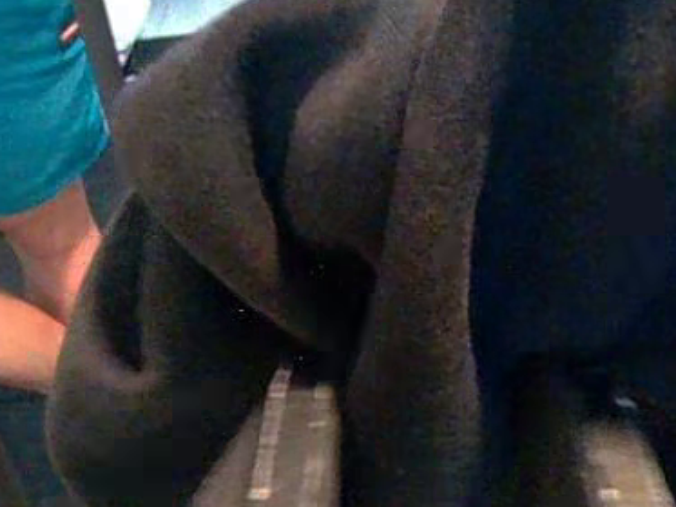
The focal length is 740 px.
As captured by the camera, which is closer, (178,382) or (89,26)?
(178,382)

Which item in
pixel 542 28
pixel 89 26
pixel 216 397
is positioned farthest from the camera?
pixel 89 26

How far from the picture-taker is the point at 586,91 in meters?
0.073

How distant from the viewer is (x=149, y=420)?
0.352ft

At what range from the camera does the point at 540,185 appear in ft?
0.259

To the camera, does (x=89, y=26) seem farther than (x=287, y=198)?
Yes

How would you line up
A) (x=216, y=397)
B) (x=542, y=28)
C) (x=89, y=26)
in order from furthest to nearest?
(x=89, y=26) > (x=216, y=397) > (x=542, y=28)

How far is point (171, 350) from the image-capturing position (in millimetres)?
102

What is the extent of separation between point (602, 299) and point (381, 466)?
32mm

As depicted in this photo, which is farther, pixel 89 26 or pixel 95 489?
pixel 89 26

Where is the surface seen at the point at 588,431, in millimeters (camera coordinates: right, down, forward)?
(26, 19, 75)

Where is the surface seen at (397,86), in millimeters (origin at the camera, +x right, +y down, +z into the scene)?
(6, -17, 77)

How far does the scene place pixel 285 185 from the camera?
3.41 inches

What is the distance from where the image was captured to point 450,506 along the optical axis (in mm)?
85

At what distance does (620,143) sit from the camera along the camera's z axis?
7.4cm

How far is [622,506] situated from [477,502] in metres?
0.021

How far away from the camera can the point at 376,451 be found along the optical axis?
0.086 metres

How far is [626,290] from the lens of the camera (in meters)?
0.081

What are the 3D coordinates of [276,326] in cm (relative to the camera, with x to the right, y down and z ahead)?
(-0.8, 1.0, 9.6)

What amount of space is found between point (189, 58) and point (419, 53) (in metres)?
0.028
